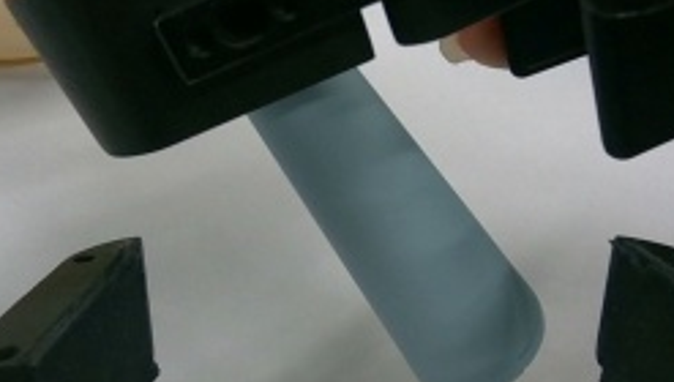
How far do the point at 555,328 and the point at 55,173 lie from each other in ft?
0.588

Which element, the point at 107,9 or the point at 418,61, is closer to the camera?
the point at 107,9

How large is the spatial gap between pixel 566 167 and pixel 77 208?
232 mm

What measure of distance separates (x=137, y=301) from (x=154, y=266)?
87 mm

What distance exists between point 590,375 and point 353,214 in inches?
5.89

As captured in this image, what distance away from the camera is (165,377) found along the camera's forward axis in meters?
0.149

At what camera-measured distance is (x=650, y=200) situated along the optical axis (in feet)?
1.010

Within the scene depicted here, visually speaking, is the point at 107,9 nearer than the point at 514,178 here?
Yes

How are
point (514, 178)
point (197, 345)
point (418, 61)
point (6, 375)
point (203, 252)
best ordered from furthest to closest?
1. point (418, 61)
2. point (514, 178)
3. point (203, 252)
4. point (197, 345)
5. point (6, 375)

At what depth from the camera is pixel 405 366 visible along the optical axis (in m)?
0.177

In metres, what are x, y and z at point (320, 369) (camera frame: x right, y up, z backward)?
(-0.005, -0.051, -0.167)

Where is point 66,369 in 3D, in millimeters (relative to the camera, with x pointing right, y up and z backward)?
(-31, -21, -67)

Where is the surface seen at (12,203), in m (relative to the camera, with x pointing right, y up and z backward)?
(-0.097, -0.004, -0.174)

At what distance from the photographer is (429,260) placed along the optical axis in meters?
0.093

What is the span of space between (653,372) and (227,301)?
4.69 inches

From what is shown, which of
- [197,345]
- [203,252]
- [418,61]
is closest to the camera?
[197,345]

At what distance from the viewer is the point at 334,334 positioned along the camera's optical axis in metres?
0.178

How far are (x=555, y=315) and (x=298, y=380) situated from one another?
107 mm

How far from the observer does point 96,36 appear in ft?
0.234

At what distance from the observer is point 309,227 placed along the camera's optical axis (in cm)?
20.9

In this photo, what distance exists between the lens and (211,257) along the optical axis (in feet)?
0.604

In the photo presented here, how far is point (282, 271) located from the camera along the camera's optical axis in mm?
190
